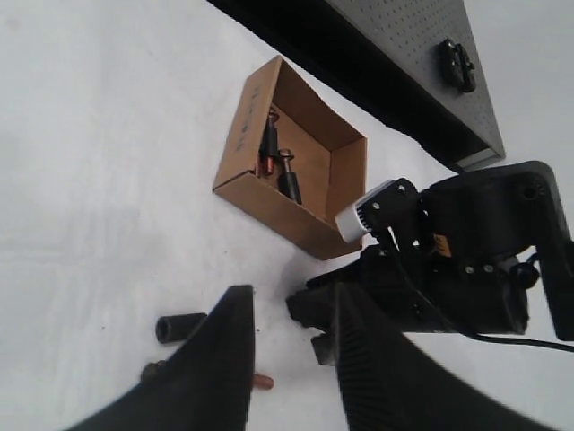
<question>I want to know how far pixel (82, 397) is from the camera. Roughly is fine.</question>
<answer>26cm</answer>
<question>How far from the camera would you say pixel (308, 385) is? Roughly is fine.</question>
<answer>39cm</answer>
<question>Find which of pixel (448, 224) and pixel (443, 344) lies farther from the camera.</question>
<answer>Pixel (443, 344)</answer>
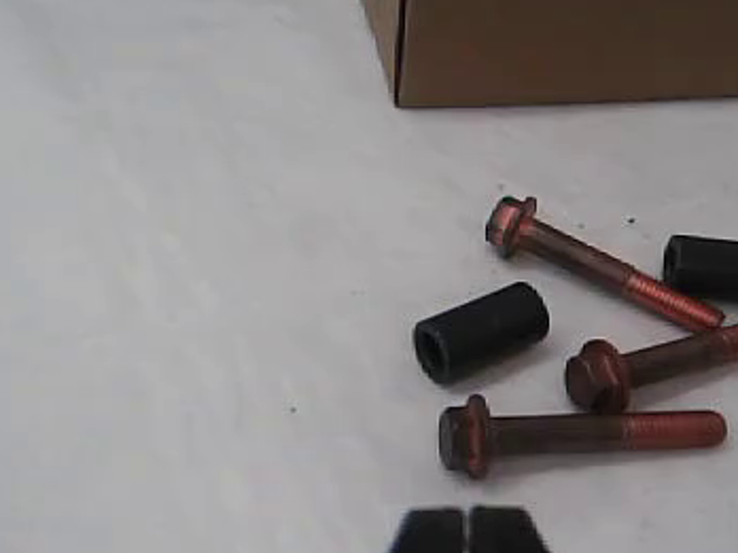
<question>I want to know how far pixel (652, 515) is from the camera. Roughly is fine.</question>
<answer>25cm</answer>
<question>How far from the camera would you say pixel (98, 327) is? Roughly is fine.</question>
<answer>28cm</answer>
<question>Find which of pixel (287, 382) and pixel (569, 43) lies farther from the camera.</question>
<answer>Pixel (569, 43)</answer>
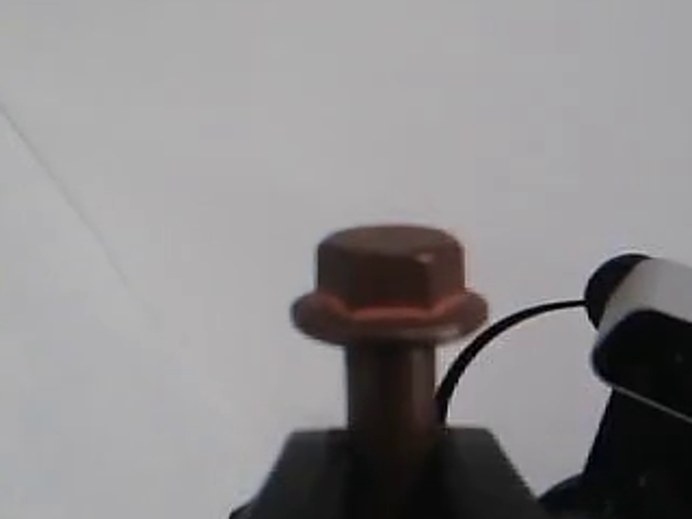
<question>I want to know how far pixel (546, 405) is from the camera. Roughly is fine.</question>
<answer>72cm</answer>
<question>How far from the camera would you say pixel (377, 135) is? Roughly is fine.</question>
<answer>71cm</answer>
<question>Find which of pixel (375, 418) and pixel (271, 366) lies farther from the camera.</question>
<answer>Pixel (271, 366)</answer>
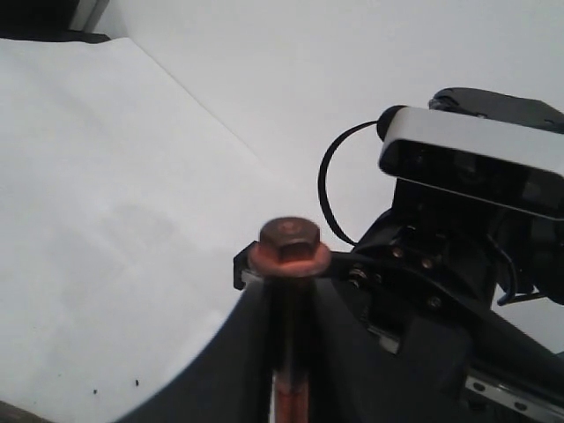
<question>I want to know how far pixel (465, 262) is from the camera. Roughly is fine.</question>
<answer>19cm</answer>
<question>How far from the camera would you say pixel (315, 33) is? Roughly is fine.</question>
<answer>65cm</answer>
<question>Find which of pixel (182, 268) and pixel (420, 91) lies farther from the camera.</question>
<answer>Pixel (420, 91)</answer>
